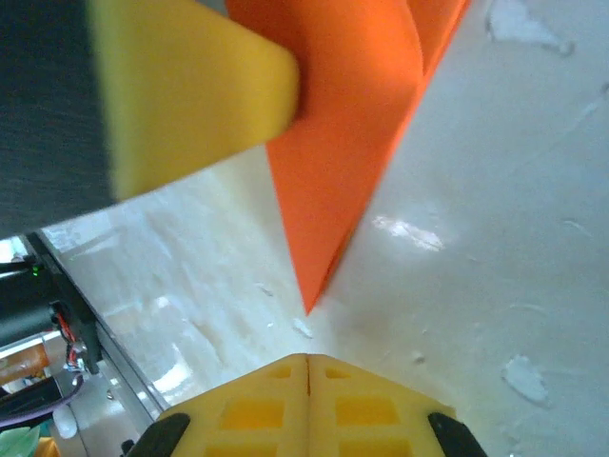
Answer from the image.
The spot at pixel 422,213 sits 6.8 cm from the camera.
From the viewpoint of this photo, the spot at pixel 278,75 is 7.2 cm away.
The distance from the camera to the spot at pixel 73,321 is 33.0 cm.
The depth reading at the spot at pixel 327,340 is 9.6 cm.
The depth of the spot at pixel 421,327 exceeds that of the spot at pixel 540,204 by 2.1 cm.
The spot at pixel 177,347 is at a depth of 18.0 cm.
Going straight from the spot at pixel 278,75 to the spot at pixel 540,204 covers 5.0 cm.
